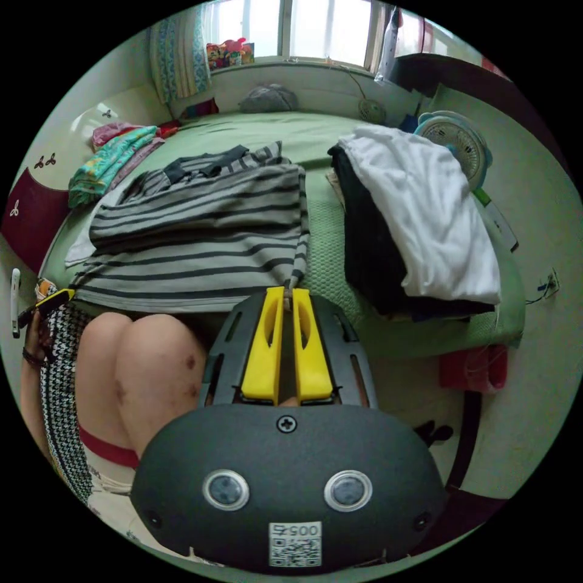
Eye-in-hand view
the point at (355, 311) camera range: 199 millimetres
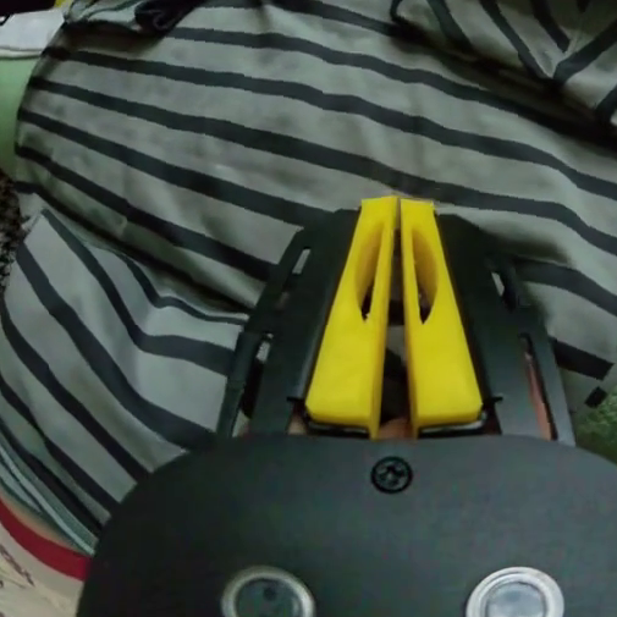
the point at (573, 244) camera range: 110 millimetres
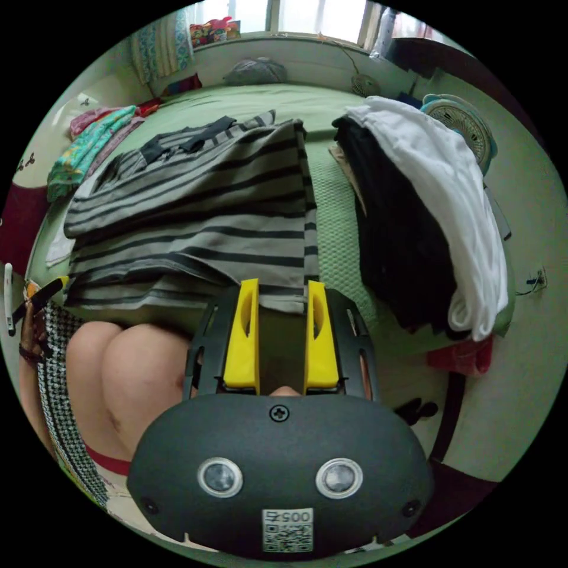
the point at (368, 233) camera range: 162 millimetres
